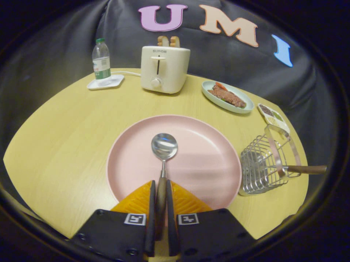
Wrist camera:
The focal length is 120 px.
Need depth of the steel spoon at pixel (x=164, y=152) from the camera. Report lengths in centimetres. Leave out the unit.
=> 19.1
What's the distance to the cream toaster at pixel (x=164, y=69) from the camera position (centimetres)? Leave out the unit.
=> 27.7
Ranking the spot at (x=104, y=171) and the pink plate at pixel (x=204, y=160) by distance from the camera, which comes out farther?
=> pink plate at pixel (x=204, y=160)
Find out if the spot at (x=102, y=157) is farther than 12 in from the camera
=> no
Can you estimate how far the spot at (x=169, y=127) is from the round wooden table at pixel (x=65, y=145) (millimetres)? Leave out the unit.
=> 231
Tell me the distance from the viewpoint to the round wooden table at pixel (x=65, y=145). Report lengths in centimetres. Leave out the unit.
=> 17.3
